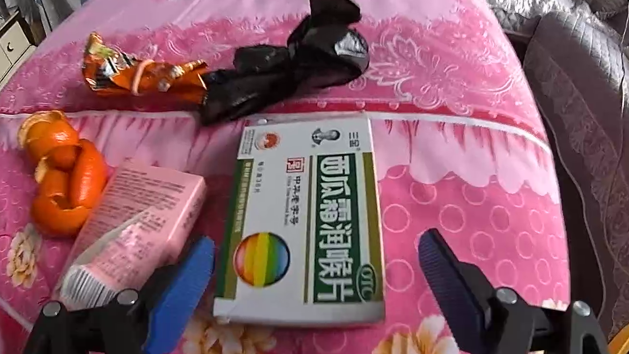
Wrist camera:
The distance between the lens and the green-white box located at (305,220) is 0.112 metres.
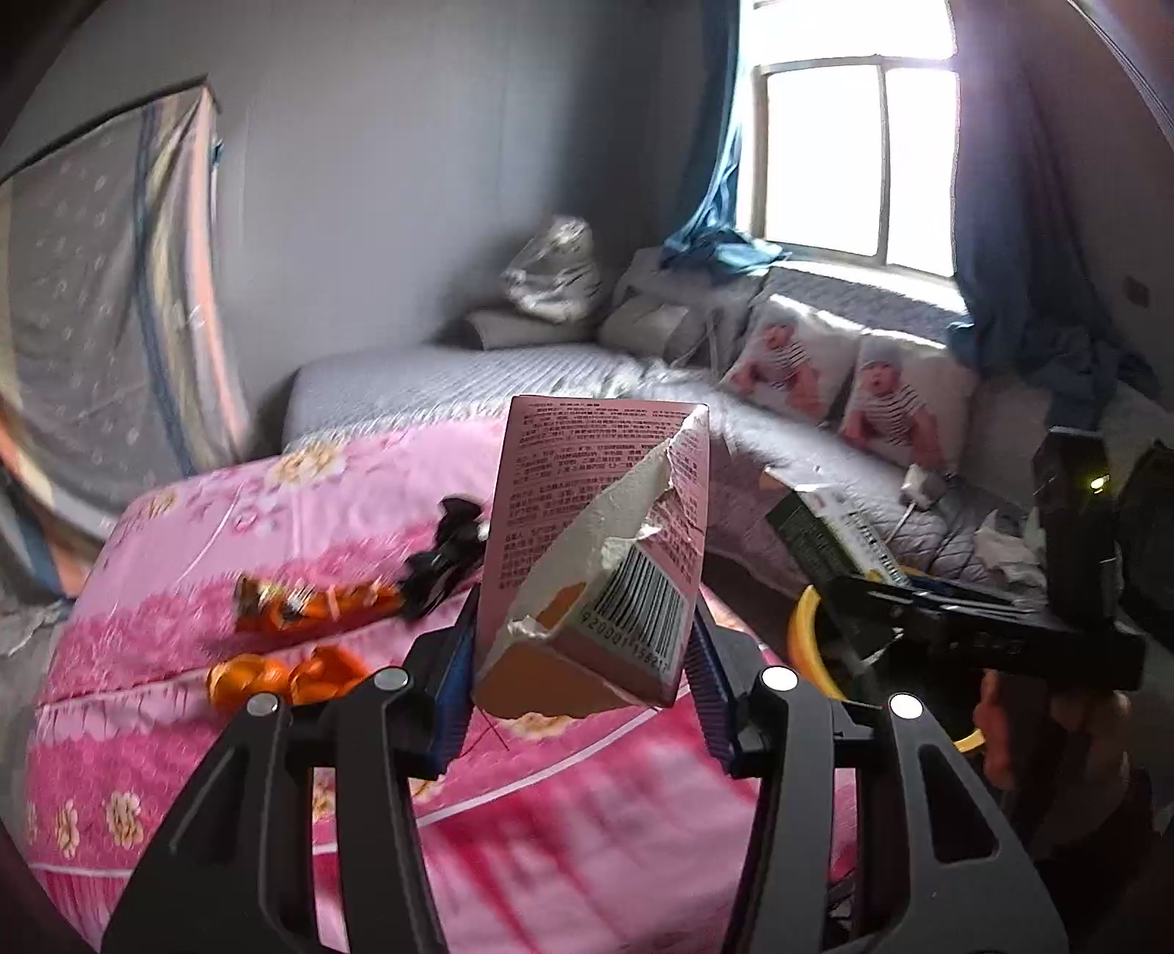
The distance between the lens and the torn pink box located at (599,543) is 0.091 metres.
